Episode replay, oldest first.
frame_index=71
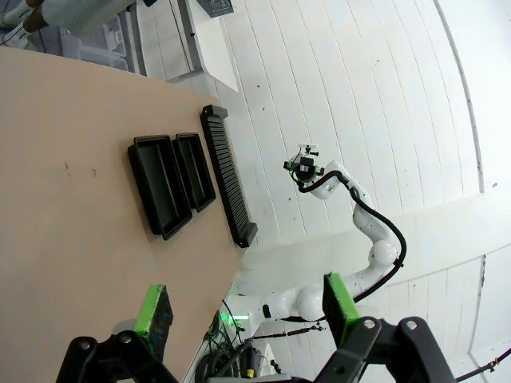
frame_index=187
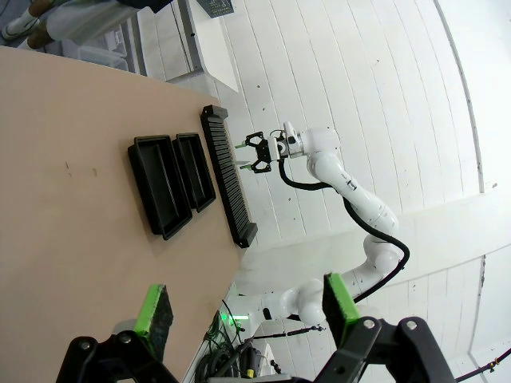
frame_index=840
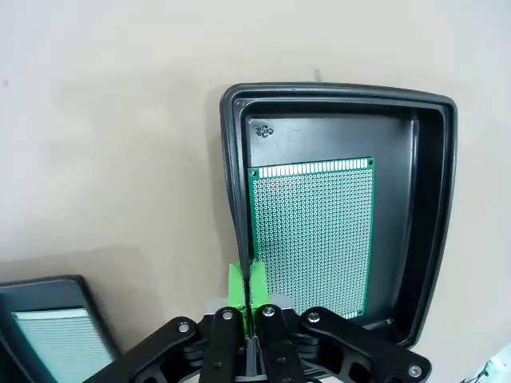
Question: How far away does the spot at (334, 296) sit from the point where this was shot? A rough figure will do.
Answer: Roughly 0.2 m

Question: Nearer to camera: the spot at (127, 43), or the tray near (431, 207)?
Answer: The spot at (127, 43)

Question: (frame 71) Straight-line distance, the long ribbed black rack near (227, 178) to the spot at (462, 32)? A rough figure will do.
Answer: Roughly 2.3 m

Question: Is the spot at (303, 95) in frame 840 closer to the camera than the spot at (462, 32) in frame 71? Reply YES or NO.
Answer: YES

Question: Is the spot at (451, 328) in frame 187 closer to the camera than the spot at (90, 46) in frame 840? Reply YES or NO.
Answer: NO

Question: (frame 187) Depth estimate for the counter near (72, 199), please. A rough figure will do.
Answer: Roughly 0.3 m

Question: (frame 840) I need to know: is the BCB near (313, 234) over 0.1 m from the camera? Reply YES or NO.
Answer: YES

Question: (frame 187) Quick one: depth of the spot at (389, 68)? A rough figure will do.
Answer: Roughly 1.8 m

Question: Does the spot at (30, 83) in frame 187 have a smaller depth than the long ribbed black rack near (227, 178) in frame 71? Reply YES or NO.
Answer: YES

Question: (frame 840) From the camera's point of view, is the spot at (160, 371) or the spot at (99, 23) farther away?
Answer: The spot at (99, 23)

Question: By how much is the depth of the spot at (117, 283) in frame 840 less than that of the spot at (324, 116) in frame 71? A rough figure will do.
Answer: 1.8 m

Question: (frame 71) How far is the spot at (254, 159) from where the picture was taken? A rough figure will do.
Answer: Roughly 2.1 m

